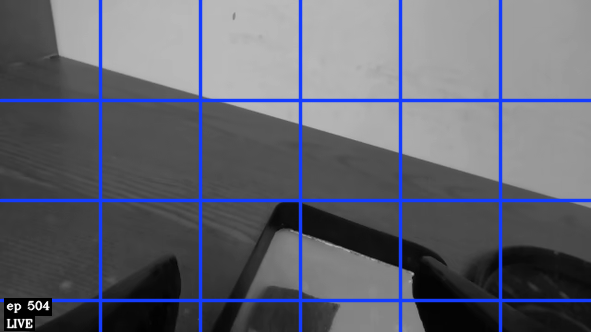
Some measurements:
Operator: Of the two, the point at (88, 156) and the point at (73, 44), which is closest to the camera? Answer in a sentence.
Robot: Of the point at (88, 156) and the point at (73, 44), the one in front from the camera's view is the point at (88, 156).
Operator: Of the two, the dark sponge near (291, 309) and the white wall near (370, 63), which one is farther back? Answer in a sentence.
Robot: Between the white wall near (370, 63) and the dark sponge near (291, 309), the one that lies farther from the camera is the white wall.
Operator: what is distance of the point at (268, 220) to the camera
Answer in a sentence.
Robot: From the lens, the point at (268, 220) is about 0.320 metres away.
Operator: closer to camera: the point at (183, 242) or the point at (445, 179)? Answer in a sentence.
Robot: Out of the point at (183, 242) and the point at (445, 179), closest to the camera is the point at (183, 242).
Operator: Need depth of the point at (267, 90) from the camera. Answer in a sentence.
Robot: The z-distance from the camera to the point at (267, 90) is 0.590 metres.
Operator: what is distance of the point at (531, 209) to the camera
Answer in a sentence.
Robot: From the lens, the point at (531, 209) is about 0.554 metres away.
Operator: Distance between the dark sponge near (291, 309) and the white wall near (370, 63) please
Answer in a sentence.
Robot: The dark sponge near (291, 309) and the white wall near (370, 63) sit about 0.454 metres from each other.
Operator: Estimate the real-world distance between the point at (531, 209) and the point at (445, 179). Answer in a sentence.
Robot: The direct distance between the point at (531, 209) and the point at (445, 179) works out to 0.166 metres.
